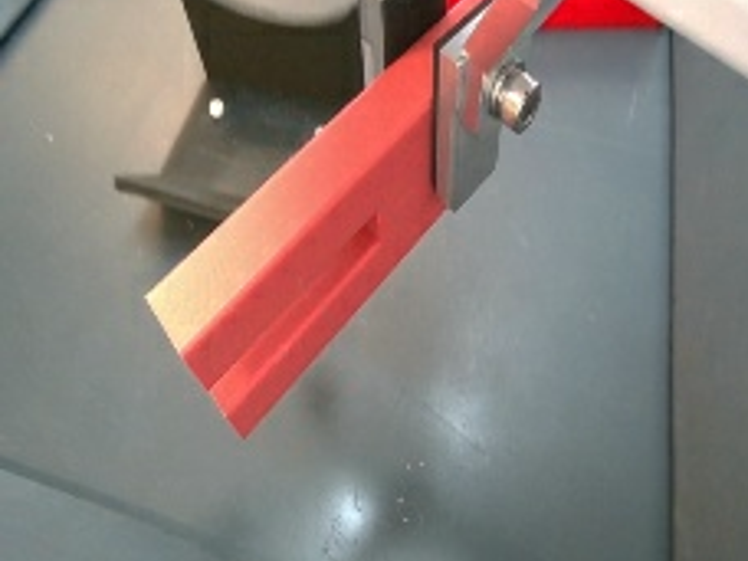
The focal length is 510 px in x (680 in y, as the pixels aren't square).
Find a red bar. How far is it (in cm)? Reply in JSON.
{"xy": [250, 313], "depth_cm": 11.7}
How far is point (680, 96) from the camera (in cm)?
35.7
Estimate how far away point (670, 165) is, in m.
0.345
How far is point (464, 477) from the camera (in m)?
0.263
